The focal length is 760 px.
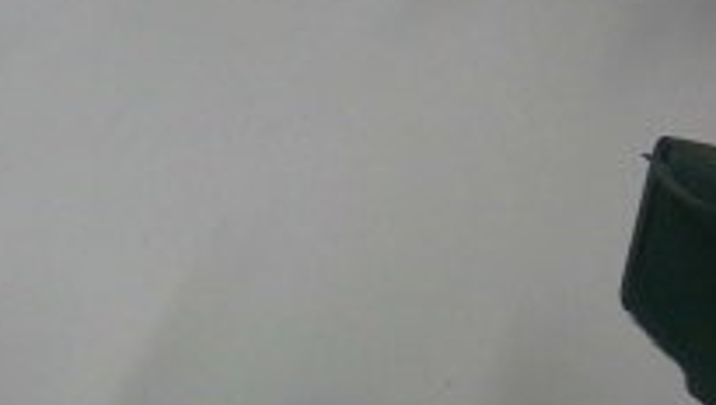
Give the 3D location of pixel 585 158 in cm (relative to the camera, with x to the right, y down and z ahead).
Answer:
(5.8, -1.1, 20.9)

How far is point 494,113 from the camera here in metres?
0.227

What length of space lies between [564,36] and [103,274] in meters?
0.157

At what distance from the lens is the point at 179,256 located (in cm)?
21.6

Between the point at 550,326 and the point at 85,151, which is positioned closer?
the point at 550,326

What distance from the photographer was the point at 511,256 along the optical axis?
19.4 cm

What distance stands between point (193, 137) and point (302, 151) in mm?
41

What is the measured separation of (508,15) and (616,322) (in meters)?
0.116

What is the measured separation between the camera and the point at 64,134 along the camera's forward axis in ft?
0.871

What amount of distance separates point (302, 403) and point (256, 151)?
8.8 centimetres

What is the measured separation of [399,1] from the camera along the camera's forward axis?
27.2 cm

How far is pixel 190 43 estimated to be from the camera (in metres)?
0.285

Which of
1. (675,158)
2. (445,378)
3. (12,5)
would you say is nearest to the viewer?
(675,158)

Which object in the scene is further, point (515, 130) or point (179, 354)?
point (515, 130)

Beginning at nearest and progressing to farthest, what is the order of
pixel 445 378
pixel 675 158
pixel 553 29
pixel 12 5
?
pixel 675 158, pixel 445 378, pixel 553 29, pixel 12 5

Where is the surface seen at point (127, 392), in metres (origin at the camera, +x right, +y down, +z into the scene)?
(-0.060, 0.049, 0.189)

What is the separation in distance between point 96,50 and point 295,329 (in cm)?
16.8

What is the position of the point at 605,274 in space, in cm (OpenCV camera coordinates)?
(5.6, 1.7, 18.6)

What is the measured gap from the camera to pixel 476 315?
18.5 centimetres

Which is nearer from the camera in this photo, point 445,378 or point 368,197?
point 445,378

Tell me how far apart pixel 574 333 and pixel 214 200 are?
4.24 inches

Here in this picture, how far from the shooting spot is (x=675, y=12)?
23.8 cm

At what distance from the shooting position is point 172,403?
0.606 feet
